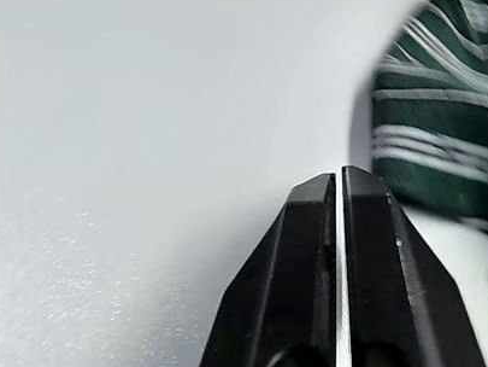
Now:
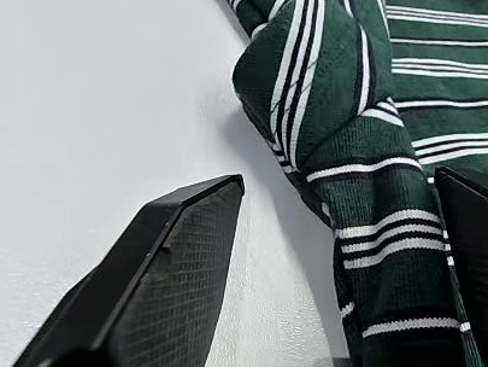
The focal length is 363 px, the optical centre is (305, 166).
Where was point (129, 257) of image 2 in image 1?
on the gripper
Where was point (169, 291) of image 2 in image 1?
on the gripper
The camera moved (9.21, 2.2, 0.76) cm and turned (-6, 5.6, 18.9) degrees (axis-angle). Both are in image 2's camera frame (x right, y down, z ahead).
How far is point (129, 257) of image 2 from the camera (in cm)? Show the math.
Same point in image 1: it moves with the camera, so can't triangulate
Depth by eye: about 6.2 cm
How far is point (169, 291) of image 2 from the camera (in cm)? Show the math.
Same point in image 1: it moves with the camera, so can't triangulate
Depth by eye: about 6.4 cm
